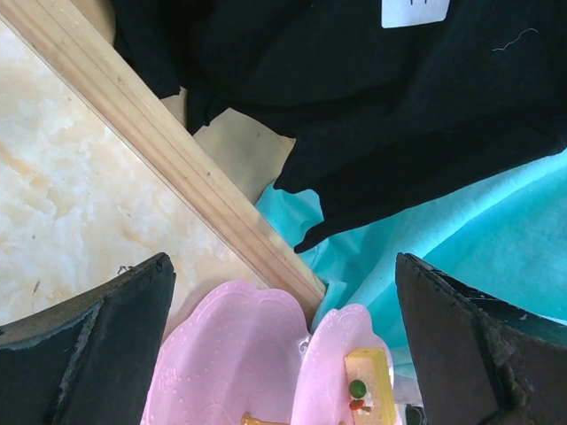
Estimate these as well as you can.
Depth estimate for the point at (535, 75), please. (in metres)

Its depth is about 0.255 metres.

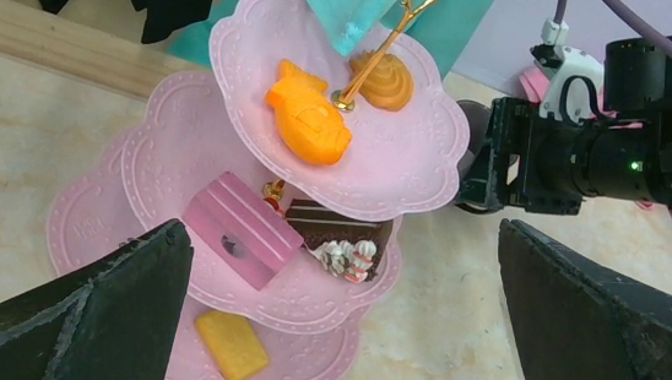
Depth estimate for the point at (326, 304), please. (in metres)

Its depth is about 0.333 metres.

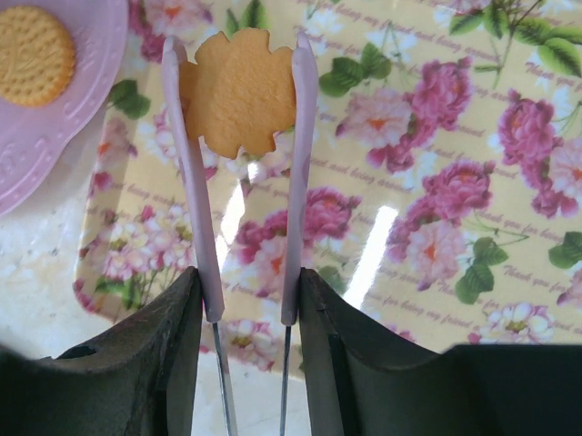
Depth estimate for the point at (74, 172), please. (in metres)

Its depth is about 0.208 metres.

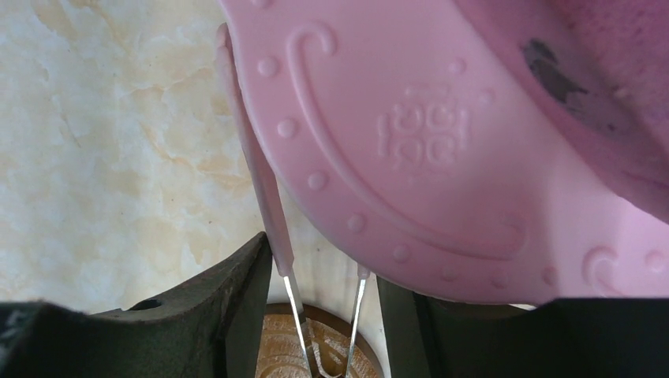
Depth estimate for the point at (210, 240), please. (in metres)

Its depth is about 0.193 metres.

